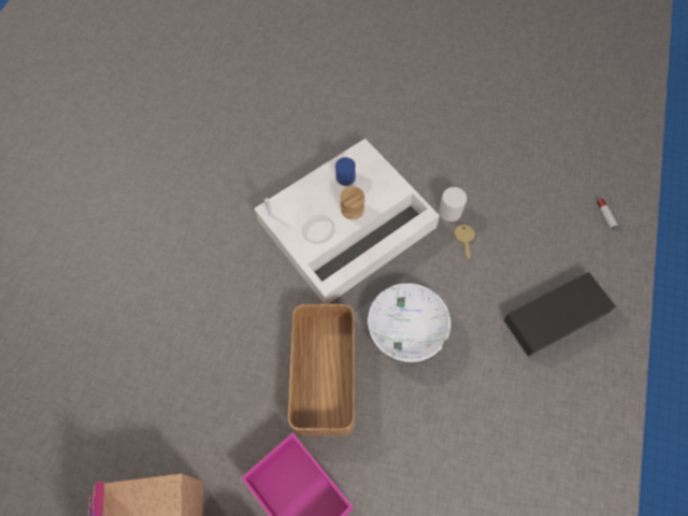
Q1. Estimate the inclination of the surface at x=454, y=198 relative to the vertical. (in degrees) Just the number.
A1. 90

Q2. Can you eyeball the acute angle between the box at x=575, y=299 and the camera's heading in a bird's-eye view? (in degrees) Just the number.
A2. 65

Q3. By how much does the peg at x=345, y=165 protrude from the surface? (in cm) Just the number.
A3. 2.8

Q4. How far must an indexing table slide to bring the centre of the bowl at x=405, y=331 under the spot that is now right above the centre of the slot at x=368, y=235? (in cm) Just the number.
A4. 12.8

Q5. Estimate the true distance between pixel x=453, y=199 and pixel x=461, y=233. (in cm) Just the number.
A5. 5.1

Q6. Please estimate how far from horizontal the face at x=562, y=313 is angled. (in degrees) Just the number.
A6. 0

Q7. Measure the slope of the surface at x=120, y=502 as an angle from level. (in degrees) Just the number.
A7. 0

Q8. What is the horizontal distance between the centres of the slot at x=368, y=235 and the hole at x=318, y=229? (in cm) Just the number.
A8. 6.8

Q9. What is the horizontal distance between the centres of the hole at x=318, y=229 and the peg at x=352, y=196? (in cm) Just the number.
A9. 5.5

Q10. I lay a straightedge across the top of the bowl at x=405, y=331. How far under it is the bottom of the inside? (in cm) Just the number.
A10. 2.9

